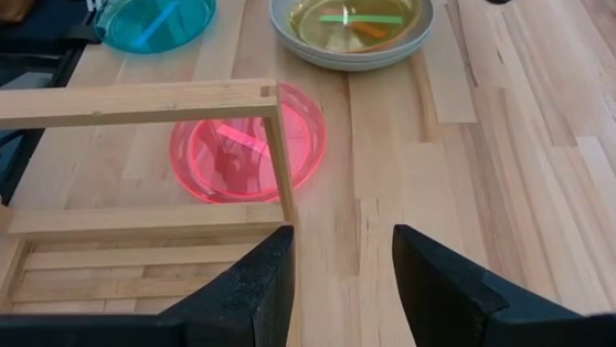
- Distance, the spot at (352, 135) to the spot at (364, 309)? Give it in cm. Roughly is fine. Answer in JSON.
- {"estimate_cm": 17}
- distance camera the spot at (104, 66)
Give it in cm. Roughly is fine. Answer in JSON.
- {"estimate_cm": 43}
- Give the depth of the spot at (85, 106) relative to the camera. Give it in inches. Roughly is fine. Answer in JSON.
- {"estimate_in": 7}
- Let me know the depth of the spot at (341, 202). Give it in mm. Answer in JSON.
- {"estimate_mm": 331}
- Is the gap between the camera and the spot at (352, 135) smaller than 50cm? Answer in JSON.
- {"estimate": true}
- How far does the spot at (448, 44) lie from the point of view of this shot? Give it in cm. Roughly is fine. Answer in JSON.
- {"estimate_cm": 44}
